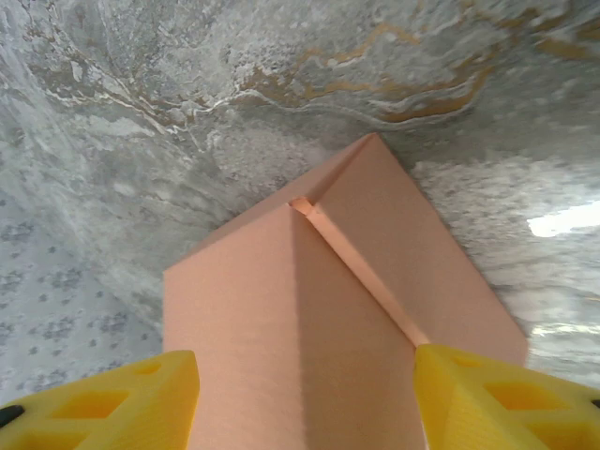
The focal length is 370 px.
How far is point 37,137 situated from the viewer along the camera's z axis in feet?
1.047

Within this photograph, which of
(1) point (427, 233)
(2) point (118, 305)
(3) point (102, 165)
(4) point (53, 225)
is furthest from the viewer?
(2) point (118, 305)

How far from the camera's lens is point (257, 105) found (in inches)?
5.54

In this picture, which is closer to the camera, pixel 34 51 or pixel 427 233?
pixel 427 233

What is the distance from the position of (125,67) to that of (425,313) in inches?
6.76

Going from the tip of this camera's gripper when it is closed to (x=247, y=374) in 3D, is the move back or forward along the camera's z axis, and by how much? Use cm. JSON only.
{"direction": "forward", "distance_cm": 1.7}

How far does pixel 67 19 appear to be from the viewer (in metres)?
0.176

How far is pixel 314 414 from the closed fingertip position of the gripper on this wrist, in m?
0.012

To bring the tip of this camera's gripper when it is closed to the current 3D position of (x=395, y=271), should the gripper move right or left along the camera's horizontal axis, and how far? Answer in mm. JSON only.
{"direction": "right", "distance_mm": 25}

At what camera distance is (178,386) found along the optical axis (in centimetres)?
8.2

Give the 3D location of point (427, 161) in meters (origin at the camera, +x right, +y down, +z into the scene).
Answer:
(0.040, -0.020, 0.114)

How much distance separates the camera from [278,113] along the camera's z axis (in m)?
0.137

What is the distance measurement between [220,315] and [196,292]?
29mm

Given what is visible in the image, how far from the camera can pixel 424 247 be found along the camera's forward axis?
11.3cm

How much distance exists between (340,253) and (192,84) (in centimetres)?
10.5

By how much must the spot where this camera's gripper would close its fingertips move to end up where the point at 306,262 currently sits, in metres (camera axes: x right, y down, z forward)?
(0.000, -0.026, 0.001)

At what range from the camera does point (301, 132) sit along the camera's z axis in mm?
137

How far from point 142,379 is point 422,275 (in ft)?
0.257

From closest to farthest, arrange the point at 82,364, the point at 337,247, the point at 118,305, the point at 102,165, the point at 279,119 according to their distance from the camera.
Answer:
1. the point at 337,247
2. the point at 279,119
3. the point at 102,165
4. the point at 82,364
5. the point at 118,305

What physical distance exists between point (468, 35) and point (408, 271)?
0.203 feet

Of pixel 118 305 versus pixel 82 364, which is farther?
pixel 118 305

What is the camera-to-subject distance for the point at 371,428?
0.301 feet

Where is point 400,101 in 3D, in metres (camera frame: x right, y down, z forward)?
(0.029, -0.036, 0.106)

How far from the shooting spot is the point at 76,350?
63.4cm

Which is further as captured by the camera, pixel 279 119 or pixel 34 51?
pixel 34 51

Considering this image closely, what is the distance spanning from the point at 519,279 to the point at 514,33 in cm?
7.9

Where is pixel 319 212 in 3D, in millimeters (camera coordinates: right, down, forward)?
(4, -3, 92)
